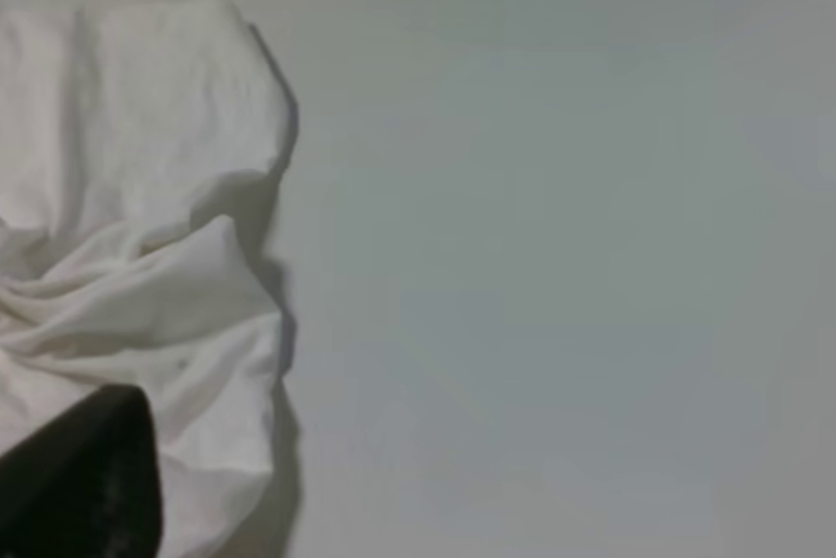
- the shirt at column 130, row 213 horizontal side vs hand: Left
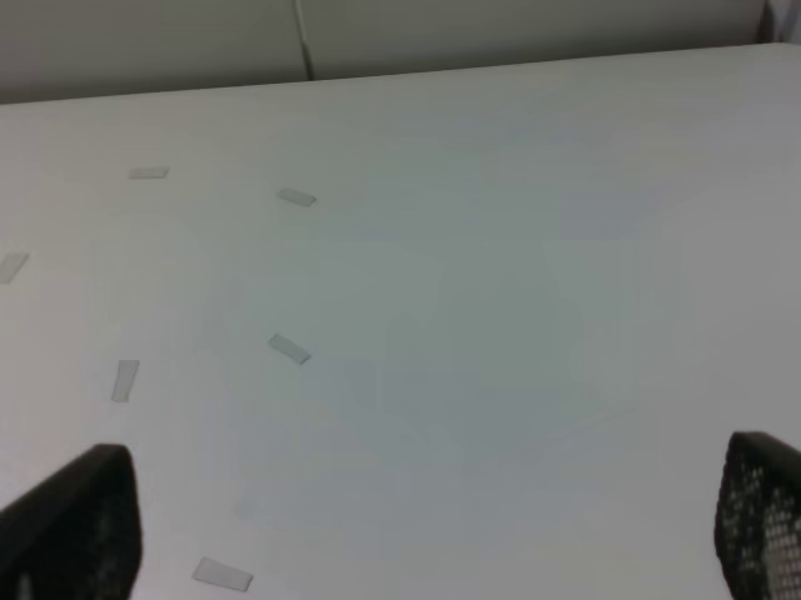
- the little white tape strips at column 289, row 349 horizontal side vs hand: Left
